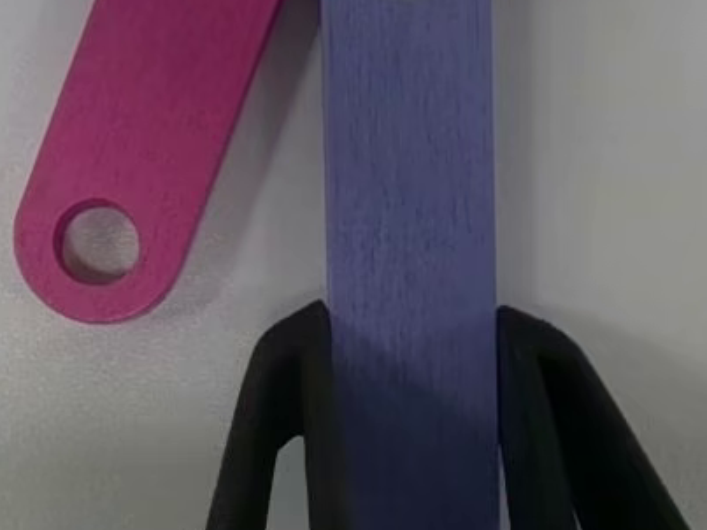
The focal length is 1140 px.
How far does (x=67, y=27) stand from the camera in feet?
0.415

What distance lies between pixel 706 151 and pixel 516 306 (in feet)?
0.090

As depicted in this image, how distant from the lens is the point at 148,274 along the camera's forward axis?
119 mm

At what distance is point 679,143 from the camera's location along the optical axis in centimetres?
12.9

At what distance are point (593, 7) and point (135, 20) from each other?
0.165 feet

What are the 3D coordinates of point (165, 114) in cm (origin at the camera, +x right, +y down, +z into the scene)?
(-2.0, -1.5, 12.0)

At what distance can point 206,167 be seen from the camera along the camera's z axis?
0.394ft

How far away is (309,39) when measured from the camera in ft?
0.419

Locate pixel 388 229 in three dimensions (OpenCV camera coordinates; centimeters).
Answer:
(0.3, -0.3, 11.2)

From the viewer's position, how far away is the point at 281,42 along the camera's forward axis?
12.7cm

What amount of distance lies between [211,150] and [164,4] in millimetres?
16

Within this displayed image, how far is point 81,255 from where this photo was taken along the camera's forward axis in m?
0.124

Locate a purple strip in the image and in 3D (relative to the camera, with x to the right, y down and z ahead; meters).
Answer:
(409, 123), at (0.005, -0.013, 0.112)

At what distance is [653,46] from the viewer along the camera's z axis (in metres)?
0.130

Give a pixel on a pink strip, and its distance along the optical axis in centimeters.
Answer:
(178, 32), 12.1 centimeters
